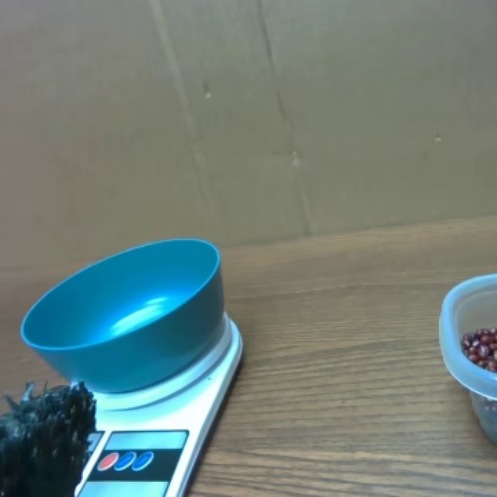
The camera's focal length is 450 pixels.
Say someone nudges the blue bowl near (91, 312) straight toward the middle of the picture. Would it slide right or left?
right
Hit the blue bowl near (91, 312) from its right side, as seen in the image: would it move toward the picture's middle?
no
